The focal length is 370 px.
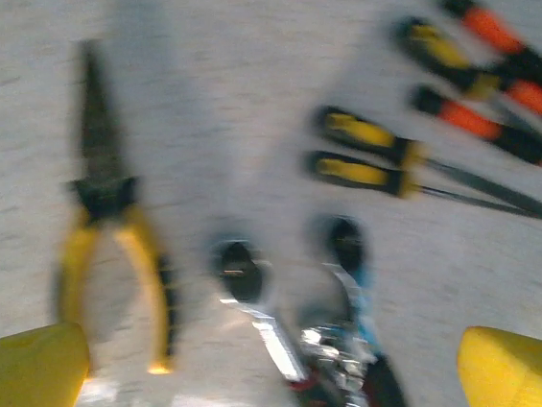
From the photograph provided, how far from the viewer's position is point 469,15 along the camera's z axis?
0.208 meters

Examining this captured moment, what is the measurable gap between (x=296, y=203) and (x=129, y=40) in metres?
0.119

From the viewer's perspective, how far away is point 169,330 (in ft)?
0.596

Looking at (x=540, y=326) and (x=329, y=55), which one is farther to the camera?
(x=540, y=326)

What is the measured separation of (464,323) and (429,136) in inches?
4.52

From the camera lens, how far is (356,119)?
0.636ft

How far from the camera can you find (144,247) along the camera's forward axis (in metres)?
0.177

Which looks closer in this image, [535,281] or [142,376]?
[142,376]

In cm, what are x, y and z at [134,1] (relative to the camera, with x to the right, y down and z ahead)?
(-6.8, -10.1, 18.5)

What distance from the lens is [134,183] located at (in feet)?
0.605

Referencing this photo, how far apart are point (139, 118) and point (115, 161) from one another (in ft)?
0.089

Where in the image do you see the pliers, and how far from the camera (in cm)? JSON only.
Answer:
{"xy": [105, 200], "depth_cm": 17.3}

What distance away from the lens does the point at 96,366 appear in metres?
0.187

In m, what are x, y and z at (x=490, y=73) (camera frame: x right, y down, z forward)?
(0.124, -0.073, 0.211)

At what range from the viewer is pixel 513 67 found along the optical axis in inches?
8.43

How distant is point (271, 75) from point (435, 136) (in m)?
0.101

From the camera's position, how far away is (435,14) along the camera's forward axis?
214mm

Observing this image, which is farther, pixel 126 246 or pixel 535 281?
pixel 535 281
